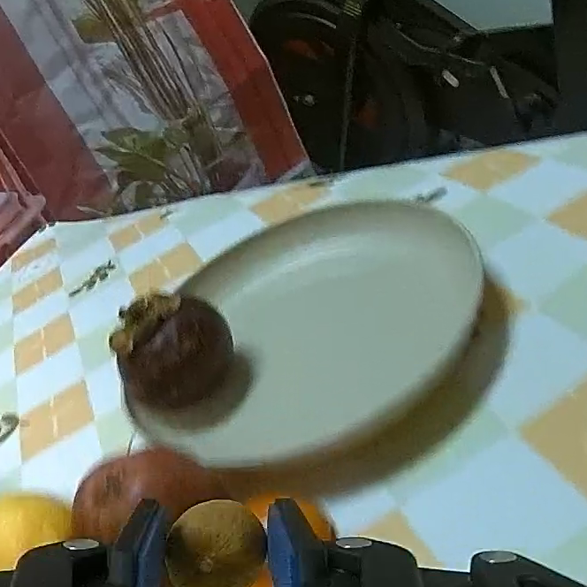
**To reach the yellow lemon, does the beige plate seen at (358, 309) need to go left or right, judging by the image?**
left

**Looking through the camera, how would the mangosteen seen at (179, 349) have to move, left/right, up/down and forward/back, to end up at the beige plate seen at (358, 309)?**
right 8.9 cm, up 2.0 cm, forward 2.4 cm

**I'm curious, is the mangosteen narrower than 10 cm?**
yes

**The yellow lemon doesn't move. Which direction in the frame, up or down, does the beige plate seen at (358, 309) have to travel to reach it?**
down

